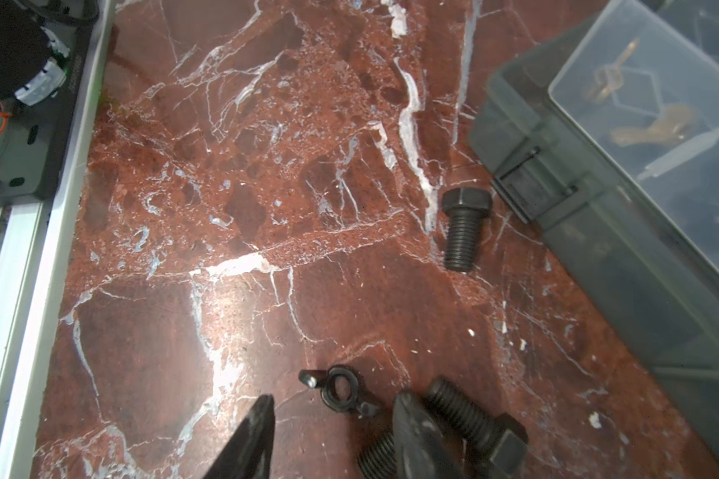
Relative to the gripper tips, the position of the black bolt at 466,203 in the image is higher.
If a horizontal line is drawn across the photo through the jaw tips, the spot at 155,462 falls below it.
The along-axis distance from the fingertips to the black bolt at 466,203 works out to 78 millimetres.
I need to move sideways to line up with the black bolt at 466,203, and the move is 73 millimetres to the right.
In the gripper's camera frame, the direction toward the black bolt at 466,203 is up.
